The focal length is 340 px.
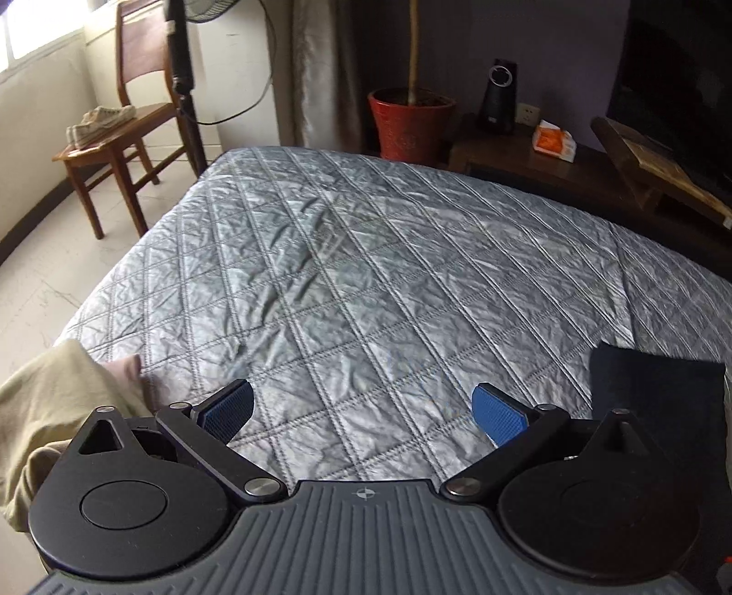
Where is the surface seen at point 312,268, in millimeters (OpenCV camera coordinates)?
(-55, -41, 352)

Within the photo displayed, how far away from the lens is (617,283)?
335mm

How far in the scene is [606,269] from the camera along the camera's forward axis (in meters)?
0.35

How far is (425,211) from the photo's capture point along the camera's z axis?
0.41 m

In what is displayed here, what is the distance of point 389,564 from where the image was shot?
0.04m

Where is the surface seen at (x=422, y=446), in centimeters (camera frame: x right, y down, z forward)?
(4.2, 10.2, 23.4)

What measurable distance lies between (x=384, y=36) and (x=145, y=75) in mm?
900

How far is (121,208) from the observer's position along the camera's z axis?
119.4 centimetres

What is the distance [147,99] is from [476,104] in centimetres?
129.6

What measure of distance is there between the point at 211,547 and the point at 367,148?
1.15 meters

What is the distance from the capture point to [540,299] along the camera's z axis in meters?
0.32

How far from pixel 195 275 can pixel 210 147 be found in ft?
3.33

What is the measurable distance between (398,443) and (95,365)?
25.0 cm

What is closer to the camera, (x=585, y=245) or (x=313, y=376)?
(x=313, y=376)

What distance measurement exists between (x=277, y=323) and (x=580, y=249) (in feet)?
1.22

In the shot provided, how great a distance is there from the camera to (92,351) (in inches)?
11.05

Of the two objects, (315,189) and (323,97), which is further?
(323,97)

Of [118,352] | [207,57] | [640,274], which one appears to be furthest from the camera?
[207,57]

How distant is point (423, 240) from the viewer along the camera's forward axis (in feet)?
1.24

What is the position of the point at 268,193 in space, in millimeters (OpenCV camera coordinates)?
(-134, -158, 446)

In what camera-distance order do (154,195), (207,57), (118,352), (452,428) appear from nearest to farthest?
1. (452,428)
2. (118,352)
3. (207,57)
4. (154,195)

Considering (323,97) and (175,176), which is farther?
(175,176)

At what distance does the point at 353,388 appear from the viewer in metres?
0.27
